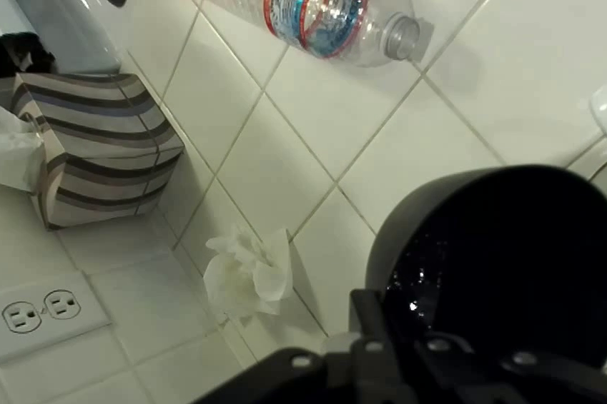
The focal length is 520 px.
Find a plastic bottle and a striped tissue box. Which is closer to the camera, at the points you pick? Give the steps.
Plastic bottle: at (359, 33), depth: about 34.8 cm
Striped tissue box: at (112, 141), depth: about 51.2 cm
Comparison: 34.8 < 51.2
Answer: plastic bottle
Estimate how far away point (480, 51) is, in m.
0.34
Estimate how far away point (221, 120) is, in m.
0.52
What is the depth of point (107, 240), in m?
0.59
